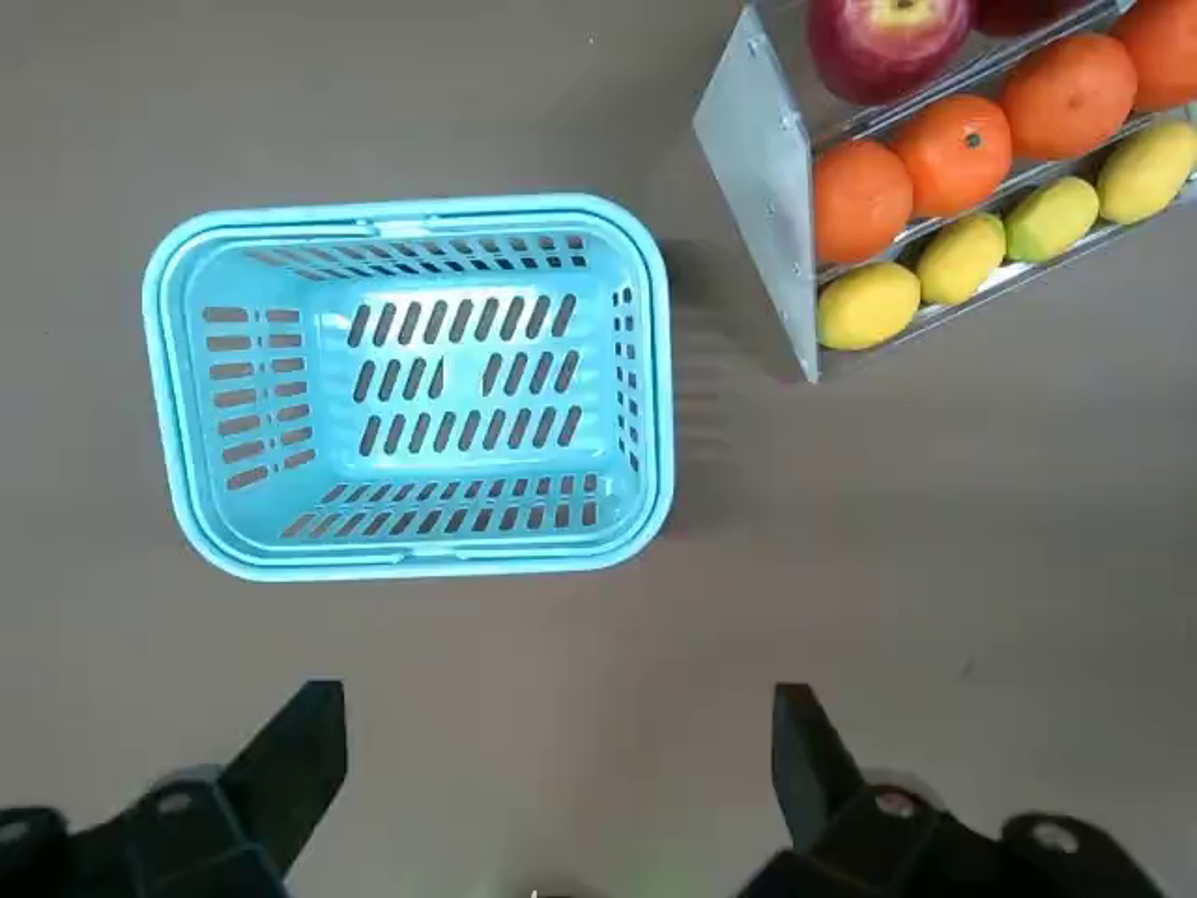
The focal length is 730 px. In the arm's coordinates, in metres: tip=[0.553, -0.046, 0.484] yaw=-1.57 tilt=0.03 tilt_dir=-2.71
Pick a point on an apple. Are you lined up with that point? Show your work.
Apple: at (874, 47)
Going straight down, the gripper lands at: (594, 433)
Offset right in the picture ≈ 0.139 m
Offset up in the picture ≈ 0.216 m
Picture right, in the arm's axes = (cos(yaw), sin(yaw)) = (cos(-1.57), sin(-1.57)) = (0.001, -1.000)
Picture up, in the arm's axes = (-sin(yaw), cos(yaw)) = (1.000, 0.001)
Move = offset right × picture right + offset up × picture up = 0.139 × (0.001, -1.000) + 0.216 × (1.000, 0.001) = (0.216, -0.139) m
Target = tip + move = (0.553, -0.046) + (0.216, -0.139) = (0.769, -0.185) m
Distance to move = √(0.216² + (-0.139)²) = 0.257 m
Lined up (within 0.02 m)? 0.257 ≥ 0.02, so no
